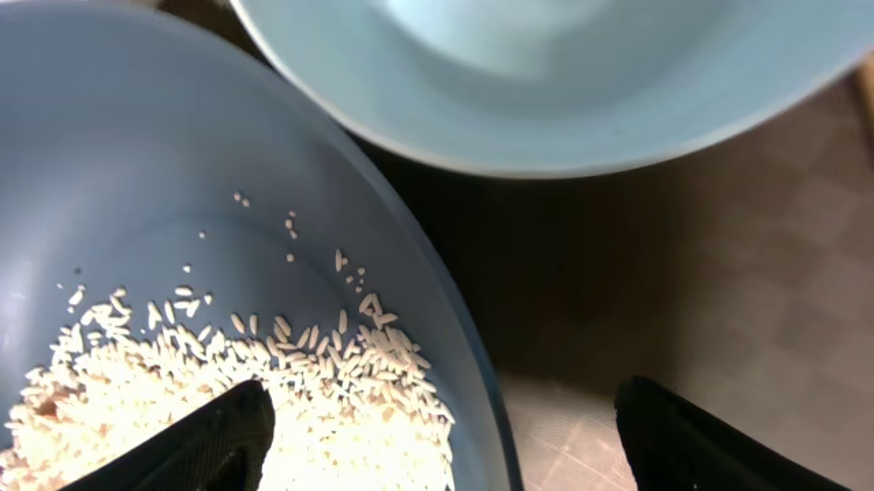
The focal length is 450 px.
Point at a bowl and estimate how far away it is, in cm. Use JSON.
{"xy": [536, 89], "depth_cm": 10.8}
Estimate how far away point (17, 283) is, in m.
0.139
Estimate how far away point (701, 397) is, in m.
0.108
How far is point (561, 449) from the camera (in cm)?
11.7
